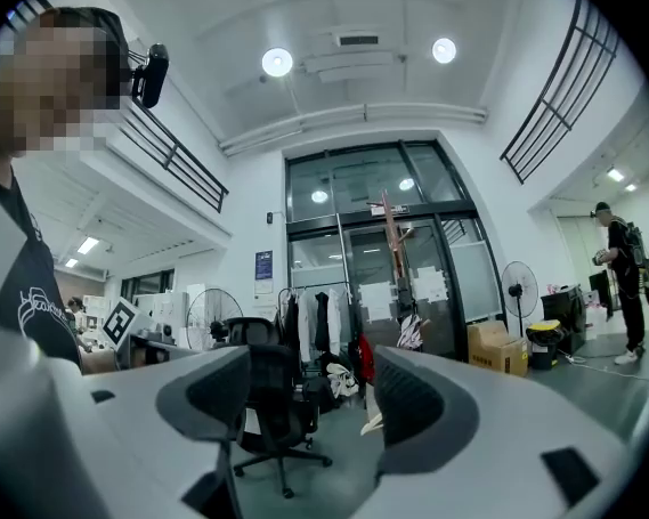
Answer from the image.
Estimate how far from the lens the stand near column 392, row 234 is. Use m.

Approximately 0.745 meters.

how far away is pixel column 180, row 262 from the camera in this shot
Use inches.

Approximately 108.6 inches.

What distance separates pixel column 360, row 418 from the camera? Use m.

Approximately 1.378 meters.

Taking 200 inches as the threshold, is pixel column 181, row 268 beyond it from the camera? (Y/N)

N.

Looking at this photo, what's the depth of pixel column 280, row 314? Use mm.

Approximately 2130 millimeters.

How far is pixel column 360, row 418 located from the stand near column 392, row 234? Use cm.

Approximately 184.9 centimeters.

